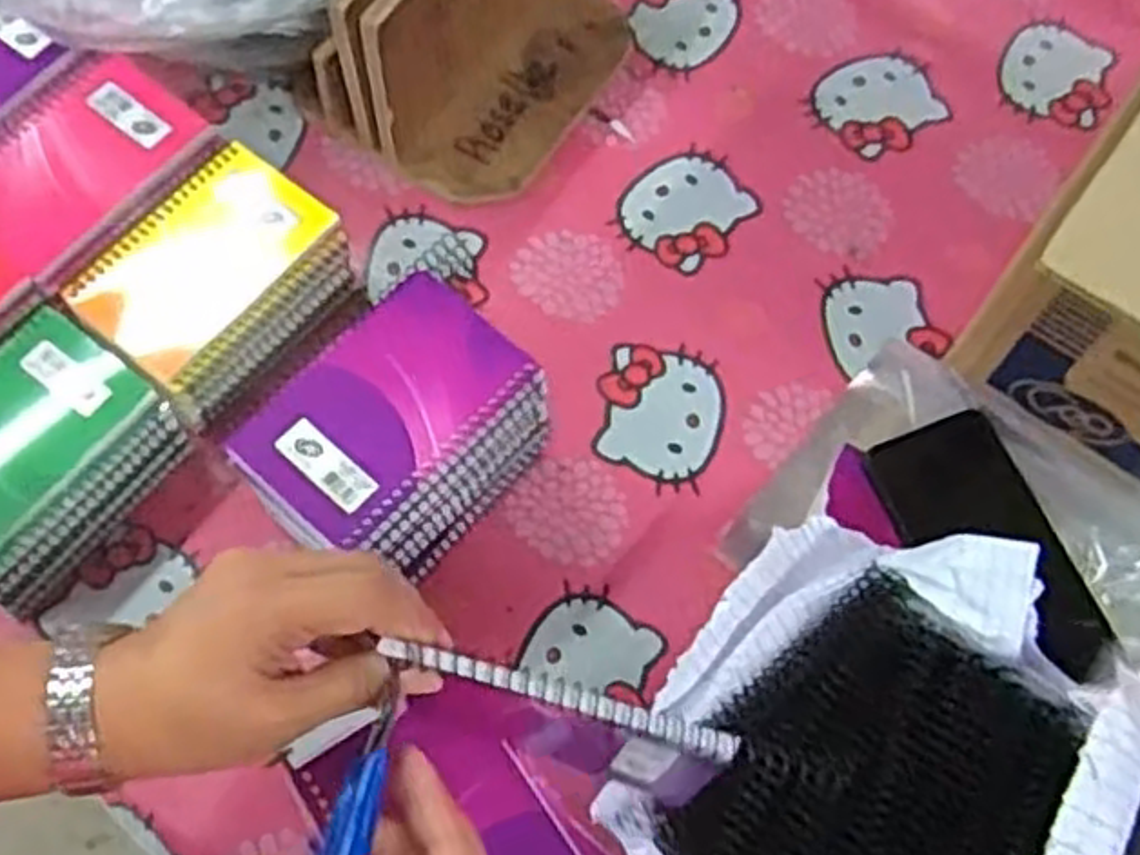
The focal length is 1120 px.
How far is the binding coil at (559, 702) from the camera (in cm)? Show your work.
Edge pixels: (376, 640), (737, 752)
Physical size: about 13.4 cm
Apparent size = sqrt((737 - 376)^2 + (752 - 640)^2) = 378 px
Distance = focal length * physical size / apparent size = 1120 * 13.4 / 378 = 39.7 cm
